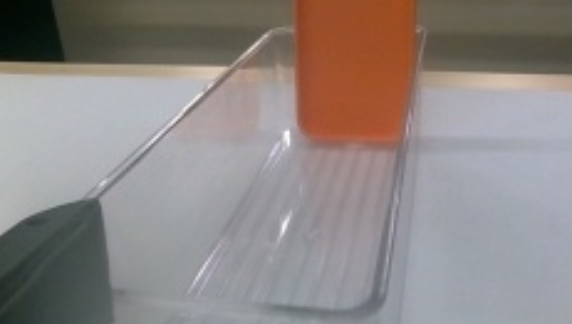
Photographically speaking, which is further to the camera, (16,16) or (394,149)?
(16,16)

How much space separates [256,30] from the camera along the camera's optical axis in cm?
164.0

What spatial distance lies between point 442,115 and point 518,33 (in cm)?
123.5

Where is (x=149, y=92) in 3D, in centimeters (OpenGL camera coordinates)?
(-12.0, 6.1, -48.8)

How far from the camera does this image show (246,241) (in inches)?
10.76

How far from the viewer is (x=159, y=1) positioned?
168.5cm

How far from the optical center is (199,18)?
65.85 inches

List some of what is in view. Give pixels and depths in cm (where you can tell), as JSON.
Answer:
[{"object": "clear plastic tray", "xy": [167, 149]}, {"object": "orange phone case", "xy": [355, 16], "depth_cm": 33.4}]

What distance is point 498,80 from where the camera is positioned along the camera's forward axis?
1.635 ft

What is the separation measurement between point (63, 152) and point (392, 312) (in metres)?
0.279

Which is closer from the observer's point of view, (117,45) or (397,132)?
(397,132)

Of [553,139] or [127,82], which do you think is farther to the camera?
[127,82]

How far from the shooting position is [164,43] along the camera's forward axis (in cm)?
174.2

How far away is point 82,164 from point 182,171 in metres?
0.165

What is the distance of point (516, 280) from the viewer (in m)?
0.227

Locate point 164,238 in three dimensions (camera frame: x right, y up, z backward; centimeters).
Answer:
(-4.9, -3.1, -22.1)

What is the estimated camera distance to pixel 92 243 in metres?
0.083

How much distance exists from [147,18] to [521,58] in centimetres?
112.9
